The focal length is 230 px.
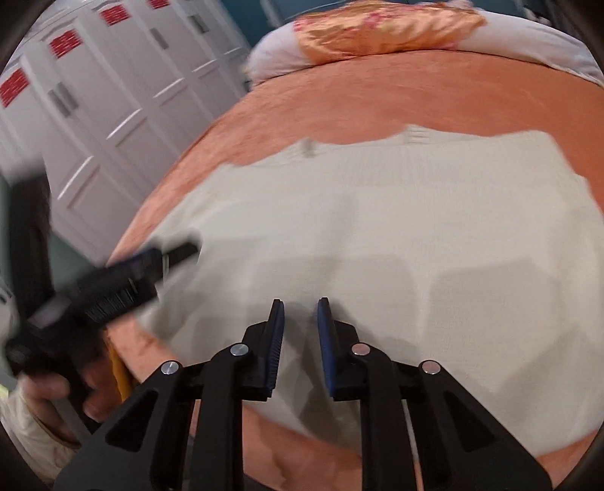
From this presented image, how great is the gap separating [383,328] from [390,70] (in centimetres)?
60.3

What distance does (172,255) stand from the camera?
0.139m

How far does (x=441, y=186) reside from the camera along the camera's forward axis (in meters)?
0.166

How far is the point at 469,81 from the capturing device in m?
0.279

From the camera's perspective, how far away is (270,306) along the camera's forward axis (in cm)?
16.7

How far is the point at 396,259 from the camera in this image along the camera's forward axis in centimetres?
14.9

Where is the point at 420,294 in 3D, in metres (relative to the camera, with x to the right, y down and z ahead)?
(0.073, 0.030, 0.128)

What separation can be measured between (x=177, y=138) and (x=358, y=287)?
1444mm

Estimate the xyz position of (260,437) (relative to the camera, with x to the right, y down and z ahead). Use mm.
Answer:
(-30, 137, 121)

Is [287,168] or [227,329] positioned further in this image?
[287,168]

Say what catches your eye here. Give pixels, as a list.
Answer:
- orange floral pillow [384, 30]

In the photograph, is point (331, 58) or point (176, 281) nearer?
point (176, 281)

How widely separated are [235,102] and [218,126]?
3.824 ft

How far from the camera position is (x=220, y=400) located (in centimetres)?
5.3

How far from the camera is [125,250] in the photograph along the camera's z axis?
16.19 inches

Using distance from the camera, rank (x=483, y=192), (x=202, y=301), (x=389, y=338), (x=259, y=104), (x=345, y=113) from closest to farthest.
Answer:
(x=389, y=338), (x=483, y=192), (x=202, y=301), (x=345, y=113), (x=259, y=104)

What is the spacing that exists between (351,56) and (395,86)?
511 mm

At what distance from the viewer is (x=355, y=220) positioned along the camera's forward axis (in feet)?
0.601
